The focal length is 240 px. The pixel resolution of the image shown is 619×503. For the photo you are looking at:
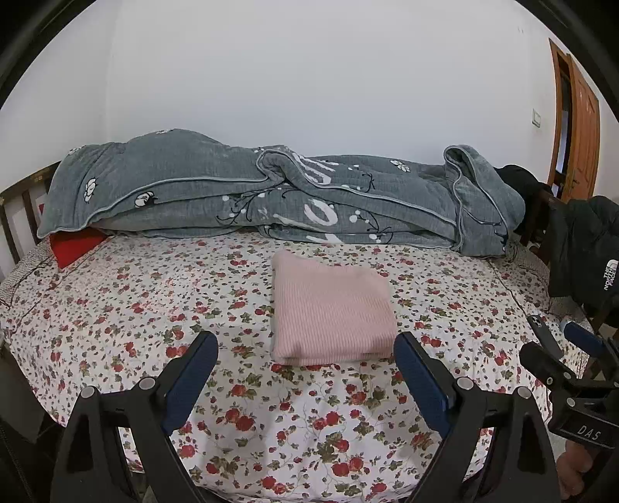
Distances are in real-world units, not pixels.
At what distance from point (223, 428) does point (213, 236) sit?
545 mm

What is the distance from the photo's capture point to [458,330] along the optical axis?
37.2cm

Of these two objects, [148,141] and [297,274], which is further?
[148,141]

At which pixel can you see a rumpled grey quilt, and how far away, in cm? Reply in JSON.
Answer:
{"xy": [271, 193], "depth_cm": 62.1}

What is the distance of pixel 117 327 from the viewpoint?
13.19 inches

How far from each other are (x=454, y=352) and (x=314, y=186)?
539mm

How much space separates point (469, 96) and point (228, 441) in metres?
1.355

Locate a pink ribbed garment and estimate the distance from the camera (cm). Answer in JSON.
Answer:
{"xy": [331, 310], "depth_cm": 35.5}

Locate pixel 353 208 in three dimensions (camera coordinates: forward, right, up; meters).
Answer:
(0.640, 0.132, 0.168)

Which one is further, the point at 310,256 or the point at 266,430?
the point at 310,256

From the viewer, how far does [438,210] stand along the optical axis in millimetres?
629

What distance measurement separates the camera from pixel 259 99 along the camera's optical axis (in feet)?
2.364

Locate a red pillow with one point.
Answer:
(74, 247)

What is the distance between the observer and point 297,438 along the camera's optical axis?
24.1 centimetres

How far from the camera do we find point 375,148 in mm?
835

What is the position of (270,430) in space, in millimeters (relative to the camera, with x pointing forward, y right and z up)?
(246, -44, -202)

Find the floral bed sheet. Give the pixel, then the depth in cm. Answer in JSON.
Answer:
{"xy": [155, 310], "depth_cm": 39.4}

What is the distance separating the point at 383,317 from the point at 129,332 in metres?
0.437

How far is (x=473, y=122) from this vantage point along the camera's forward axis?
0.723 meters

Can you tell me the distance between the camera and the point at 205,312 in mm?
405

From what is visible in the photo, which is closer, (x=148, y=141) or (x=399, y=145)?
(x=148, y=141)
